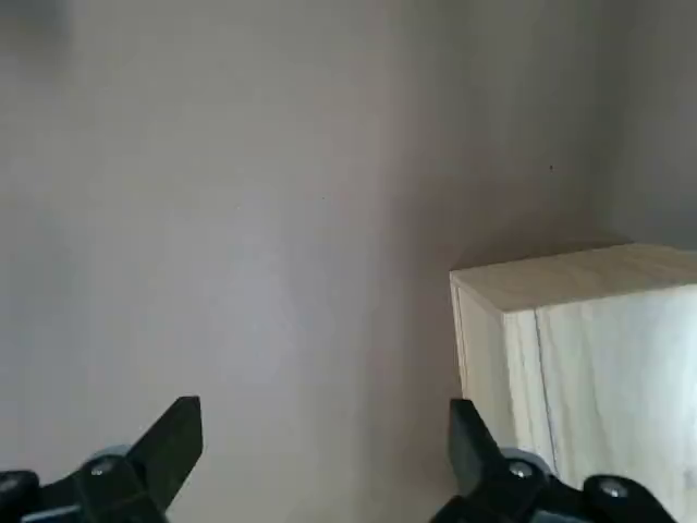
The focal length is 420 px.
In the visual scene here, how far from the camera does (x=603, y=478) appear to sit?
0.306ft

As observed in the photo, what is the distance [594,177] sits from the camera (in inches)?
21.45

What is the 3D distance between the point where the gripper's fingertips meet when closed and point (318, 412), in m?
0.47

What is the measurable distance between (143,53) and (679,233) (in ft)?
2.40

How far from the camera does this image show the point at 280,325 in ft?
1.89

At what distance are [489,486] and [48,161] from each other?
645 millimetres

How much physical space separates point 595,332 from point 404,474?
0.37m

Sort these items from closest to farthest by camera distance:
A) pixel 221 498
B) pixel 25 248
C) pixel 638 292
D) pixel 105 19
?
1. pixel 638 292
2. pixel 105 19
3. pixel 25 248
4. pixel 221 498

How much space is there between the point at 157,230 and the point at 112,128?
140mm

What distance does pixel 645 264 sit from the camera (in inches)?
17.63

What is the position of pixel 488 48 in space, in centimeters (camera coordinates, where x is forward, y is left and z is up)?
(52.0, -17.1, 27.2)

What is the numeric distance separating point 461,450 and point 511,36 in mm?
548

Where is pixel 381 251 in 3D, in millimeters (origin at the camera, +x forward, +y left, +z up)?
(560, -41, 22)

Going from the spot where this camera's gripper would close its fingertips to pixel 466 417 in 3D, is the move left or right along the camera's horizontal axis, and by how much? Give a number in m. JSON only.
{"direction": "right", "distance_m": 0.042}

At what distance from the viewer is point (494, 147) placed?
53.9 centimetres

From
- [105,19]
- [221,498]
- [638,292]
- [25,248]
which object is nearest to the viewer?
[638,292]

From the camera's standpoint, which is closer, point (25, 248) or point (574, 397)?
point (574, 397)

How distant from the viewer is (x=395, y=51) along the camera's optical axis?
521 mm

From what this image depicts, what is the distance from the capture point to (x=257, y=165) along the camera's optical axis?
54.3cm

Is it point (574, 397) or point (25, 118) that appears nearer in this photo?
point (574, 397)

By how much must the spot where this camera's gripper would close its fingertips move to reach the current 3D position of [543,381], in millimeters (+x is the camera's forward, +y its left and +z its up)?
(212, -178, -50)

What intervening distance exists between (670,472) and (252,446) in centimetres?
49.3

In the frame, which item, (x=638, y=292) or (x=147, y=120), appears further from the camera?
(x=147, y=120)

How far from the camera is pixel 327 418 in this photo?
1.962 ft

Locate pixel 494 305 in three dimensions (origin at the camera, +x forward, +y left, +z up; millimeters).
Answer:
(387, -133, -35)

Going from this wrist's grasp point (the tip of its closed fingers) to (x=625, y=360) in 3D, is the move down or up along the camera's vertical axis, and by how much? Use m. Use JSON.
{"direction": "down", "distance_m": 0.030}

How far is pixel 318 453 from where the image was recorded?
1.990ft
